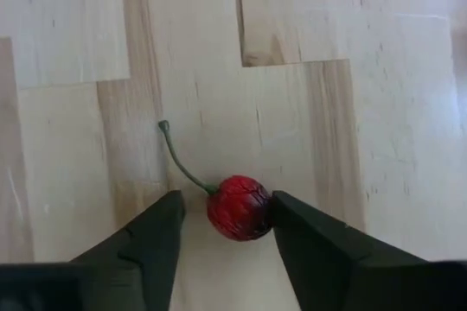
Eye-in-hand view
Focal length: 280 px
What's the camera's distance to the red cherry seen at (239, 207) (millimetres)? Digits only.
103
